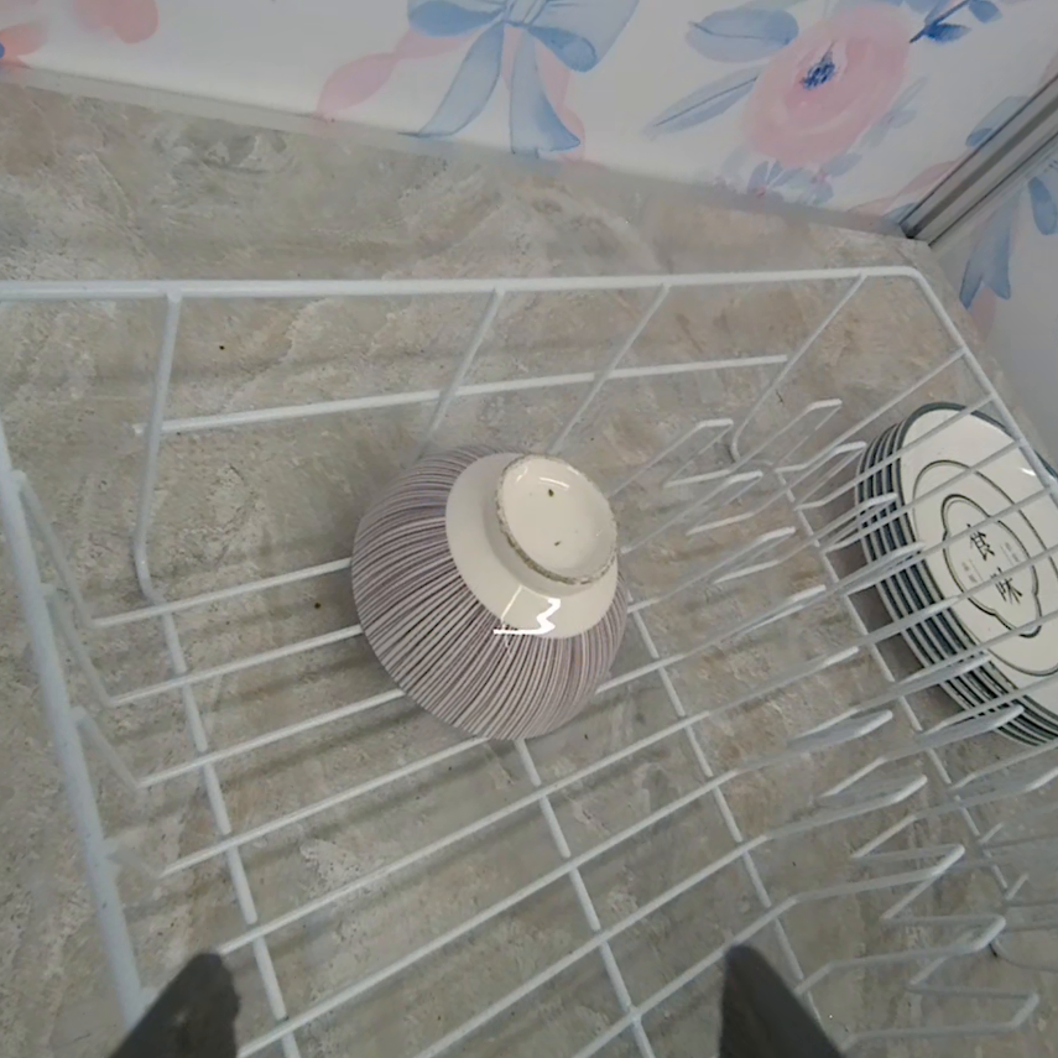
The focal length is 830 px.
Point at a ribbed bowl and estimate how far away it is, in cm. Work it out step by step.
Location: (509, 686)
Endpoints: (381, 496), (577, 712)
Apparent size = sqrt((577 - 381)^2 + (712 - 496)^2) = 292 px
Real size ≈ 10.2 cm
Distance = focal length * real size / apparent size = 830 * 10.2 / 292 = 29.0 cm
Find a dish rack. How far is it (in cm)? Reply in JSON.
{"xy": [467, 912], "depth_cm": 30.2}
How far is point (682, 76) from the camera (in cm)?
55.2
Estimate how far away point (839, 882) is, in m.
0.39
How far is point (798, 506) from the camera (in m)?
0.46
